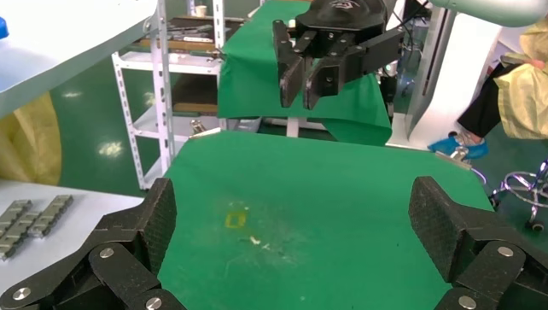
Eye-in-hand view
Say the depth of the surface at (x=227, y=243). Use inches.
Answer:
I'd say 21.2in.
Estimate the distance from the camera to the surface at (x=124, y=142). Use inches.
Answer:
Close to 85.1in.
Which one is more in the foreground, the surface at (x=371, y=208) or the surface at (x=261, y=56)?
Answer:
That would be the surface at (x=371, y=208).
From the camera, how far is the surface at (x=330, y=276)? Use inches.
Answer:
It's about 19.7in away.
